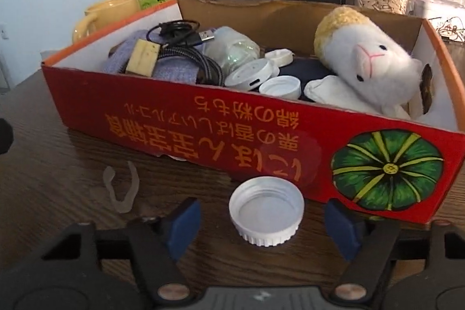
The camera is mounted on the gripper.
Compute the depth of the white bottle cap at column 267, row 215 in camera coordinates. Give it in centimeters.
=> 15.5
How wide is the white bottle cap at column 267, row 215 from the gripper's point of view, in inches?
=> 1.5
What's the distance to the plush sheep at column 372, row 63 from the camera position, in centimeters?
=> 18.6
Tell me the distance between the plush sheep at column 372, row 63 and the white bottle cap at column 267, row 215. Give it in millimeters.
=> 118
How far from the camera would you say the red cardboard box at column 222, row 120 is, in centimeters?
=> 16.3
